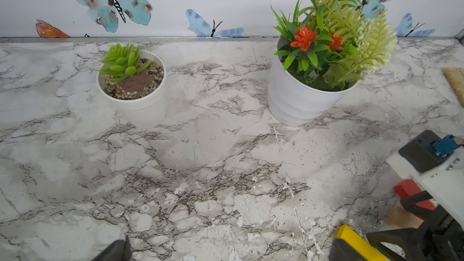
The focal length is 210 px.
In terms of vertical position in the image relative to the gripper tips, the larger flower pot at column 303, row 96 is further up.
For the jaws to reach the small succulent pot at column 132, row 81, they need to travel 0.128 metres left, 0.017 metres up and 0.222 metres forward.
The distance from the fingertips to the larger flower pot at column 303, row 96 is 0.242 metres.
